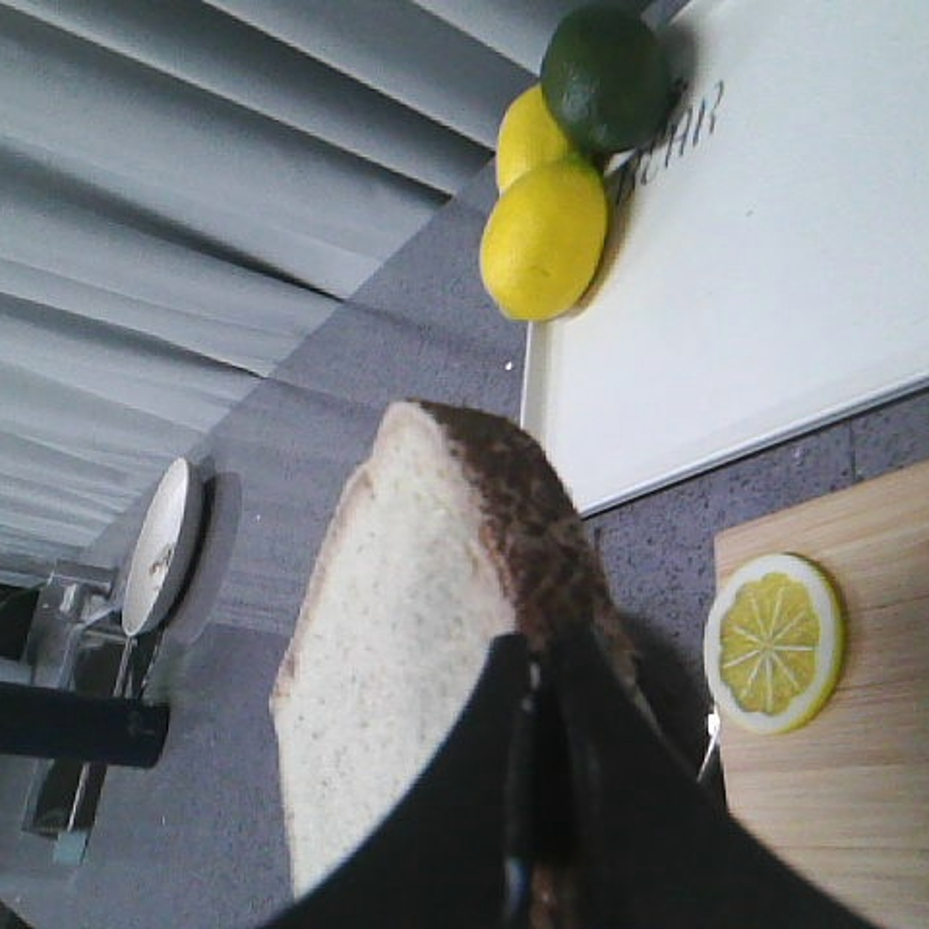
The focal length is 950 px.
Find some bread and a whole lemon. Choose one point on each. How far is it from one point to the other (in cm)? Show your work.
Bread: pixel (453, 546), depth ≈ 14.8 cm
Whole lemon: pixel (544, 237), depth ≈ 48.0 cm
Difference in the image plane ≈ 12.1 cm
Depth difference = 48.0 - 14.8 = 33.2 cm
Total distance = √(difference in the image plane² + depth difference²) = √(12.1² + 33.2²) = 35.3 cm
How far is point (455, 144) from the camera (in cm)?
72.7
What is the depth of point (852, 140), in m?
0.379
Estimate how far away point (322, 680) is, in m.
0.204
